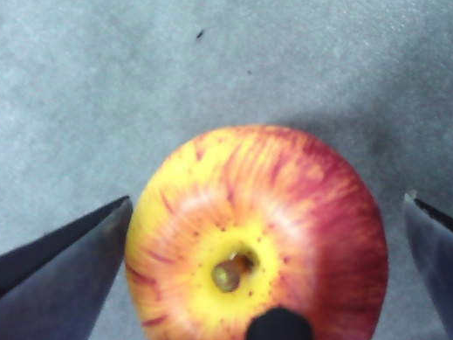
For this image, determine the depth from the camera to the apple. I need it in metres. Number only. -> 0.090
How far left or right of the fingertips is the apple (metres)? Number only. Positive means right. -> -0.004
